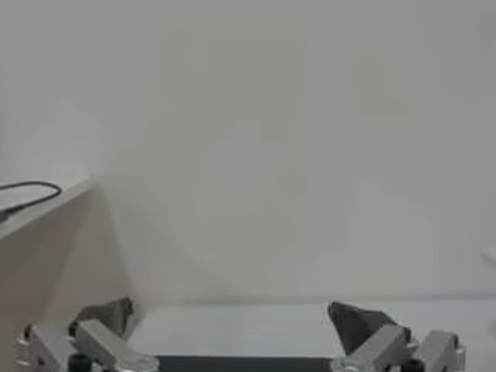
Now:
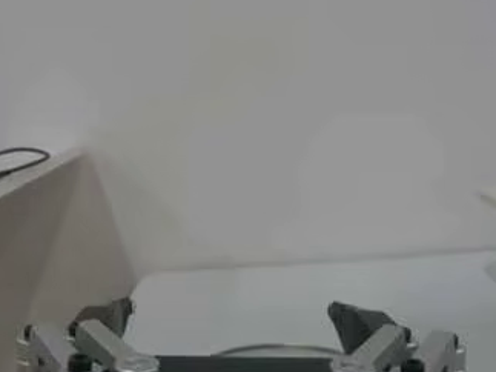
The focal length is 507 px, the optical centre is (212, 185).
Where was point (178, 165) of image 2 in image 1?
[187, 201]
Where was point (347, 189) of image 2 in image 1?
[354, 231]
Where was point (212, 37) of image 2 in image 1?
[224, 78]
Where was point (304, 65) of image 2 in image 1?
[314, 108]
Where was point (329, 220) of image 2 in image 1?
[335, 261]
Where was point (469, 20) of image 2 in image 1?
[476, 70]
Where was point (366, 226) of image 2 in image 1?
[371, 268]
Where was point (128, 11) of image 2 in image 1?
[143, 50]
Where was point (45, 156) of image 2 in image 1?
[57, 190]
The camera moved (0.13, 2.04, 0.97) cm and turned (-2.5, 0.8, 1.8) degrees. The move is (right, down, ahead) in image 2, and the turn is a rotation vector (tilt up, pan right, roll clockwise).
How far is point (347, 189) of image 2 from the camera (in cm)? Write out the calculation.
In image 1: (354, 231)
Lens distortion: small
With the camera's turn undone = (354, 231) rotated by (2.5, -0.8, -1.8) degrees = (347, 204)
Parallax in y = 204 - 189 = 15 px
Pixels from centre = 204 - 185 = 19 px
Depth = (focal length × move down - pixels from centre × move ahead) / parallax = (507 × 2.04 - 19 × 0.97) / 15 = (1034.28 - 18.43) / 15 = 1015.85 / 15 = 67.7 cm
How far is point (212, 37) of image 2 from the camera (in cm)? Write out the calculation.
In image 1: (224, 78)
Lens distortion: small
With the camera's turn undone = (224, 78) rotated by (2.5, -0.8, -1.8) degrees = (213, 54)
Parallax in y = 54 - 37 = 17 px
Pixels from centre = 54 - 185 = -131 px
Depth = (focal length × move down - pixels from centre × move ahead) / parallax = (507 × 2.04 - (-131) × 0.97) / 17 = (1034.28 - (-127.07)) / 17 = 1161.35 / 17 = 68.3 cm
